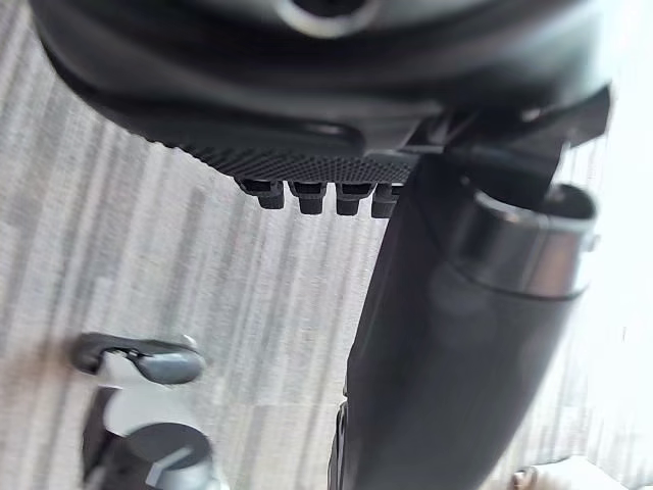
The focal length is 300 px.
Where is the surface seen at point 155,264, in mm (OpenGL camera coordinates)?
(-318, -6, -529)

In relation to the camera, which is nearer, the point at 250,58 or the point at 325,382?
the point at 250,58

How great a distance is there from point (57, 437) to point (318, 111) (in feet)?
2.295

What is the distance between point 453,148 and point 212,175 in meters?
0.587

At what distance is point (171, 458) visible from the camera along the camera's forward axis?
0.936 ft

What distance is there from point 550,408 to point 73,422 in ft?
4.816

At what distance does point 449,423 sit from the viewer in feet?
0.180

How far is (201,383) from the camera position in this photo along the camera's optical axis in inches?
22.62

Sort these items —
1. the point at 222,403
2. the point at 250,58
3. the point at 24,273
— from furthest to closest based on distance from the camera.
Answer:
the point at 222,403 > the point at 24,273 > the point at 250,58

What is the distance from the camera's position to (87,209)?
482 mm

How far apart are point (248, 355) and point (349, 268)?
0.922 ft

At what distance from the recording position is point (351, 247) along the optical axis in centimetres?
69.4

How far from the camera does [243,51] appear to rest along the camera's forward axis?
0.120 ft

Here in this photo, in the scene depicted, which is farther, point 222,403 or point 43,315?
point 222,403

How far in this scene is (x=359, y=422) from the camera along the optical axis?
0.204ft

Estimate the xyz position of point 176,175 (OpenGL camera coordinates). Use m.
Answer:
(-0.284, 0.151, -0.532)

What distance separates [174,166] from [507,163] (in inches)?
23.47

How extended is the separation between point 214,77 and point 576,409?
1.750 meters

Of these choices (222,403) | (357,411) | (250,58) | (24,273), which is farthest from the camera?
(222,403)

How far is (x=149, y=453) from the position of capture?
281 mm

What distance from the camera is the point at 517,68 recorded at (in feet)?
0.122

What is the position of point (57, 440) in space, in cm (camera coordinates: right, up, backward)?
(-45.4, -28.9, -48.2)

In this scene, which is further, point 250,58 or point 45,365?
point 45,365
